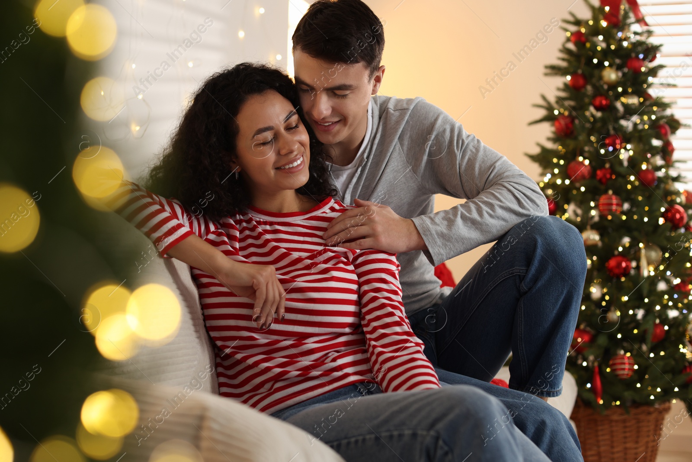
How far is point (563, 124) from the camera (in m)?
2.355
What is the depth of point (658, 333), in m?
2.193
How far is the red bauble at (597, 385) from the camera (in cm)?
219.8
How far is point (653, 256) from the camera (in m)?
2.209
